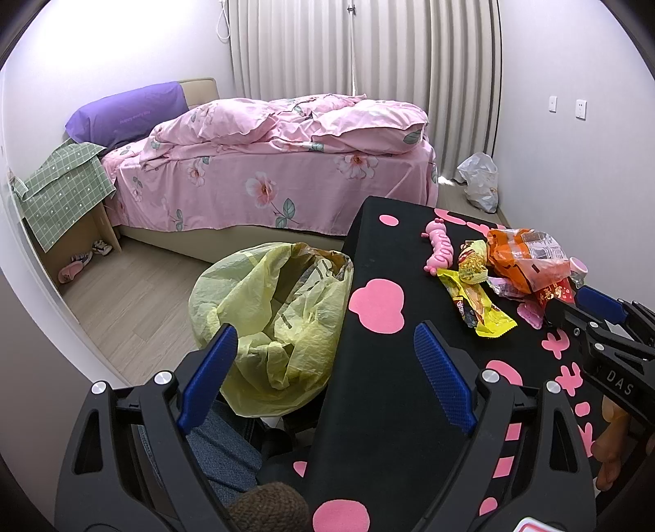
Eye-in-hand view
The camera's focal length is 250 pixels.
From the viewpoint of this photo, the surface at (293,55) is 189.3 cm away.
From the viewpoint of this photo, the yellow trash bag @ (266,323) is 33.4 cm away.
From the viewpoint of this photo, the surface at (214,125) is 66.6 cm away.
From the viewpoint of this photo, the surface at (284,120) is 70.4 cm away.
From the viewpoint of this photo, the surface at (486,361) is 21.9 cm away.
